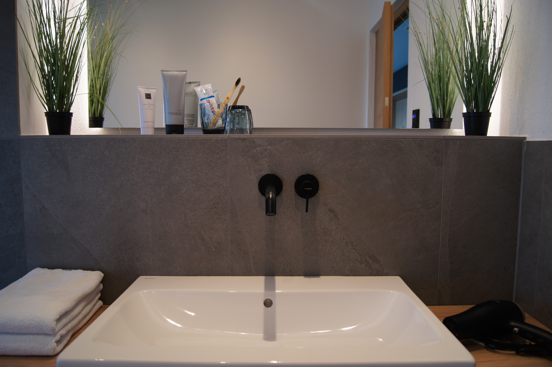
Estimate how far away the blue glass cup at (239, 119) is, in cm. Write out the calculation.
Edge pixels: (239, 105), (239, 134)
Actual size ≈ 8.9 cm
Apparent size = 134 − 105 = 29 px
Focal length ≈ 410 px
Distance = focal length × actual size ÷ apparent size = 410 × 8.9 ÷ 29 = 125.8 cm
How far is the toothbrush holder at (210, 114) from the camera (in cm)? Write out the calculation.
Edge pixels: (213, 103), (213, 134)
Actual size ≈ 9.0 cm
Apparent size = 134 − 103 = 31 px
Distance = focal length × actual size ÷ apparent size = 410 × 9.0 ÷ 31 = 119.0 cm
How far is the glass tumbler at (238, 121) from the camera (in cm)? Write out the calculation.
Edge pixels: (239, 105), (239, 134)
Actual size ≈ 8.9 cm
Apparent size = 134 − 105 = 29 px
Distance = focal length × actual size ÷ apparent size = 410 × 8.9 ÷ 29 = 125.8 cm
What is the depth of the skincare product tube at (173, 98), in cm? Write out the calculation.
Edge pixels: (173, 70), (172, 133)
Actual size ≈ 18.6 cm
Apparent size = √((173 − 172)² + (133 − 70)²) = 63 px
Distance = focal length × actual size ÷ apparent size = 410 × 18.6 ÷ 63 = 121.0 cm
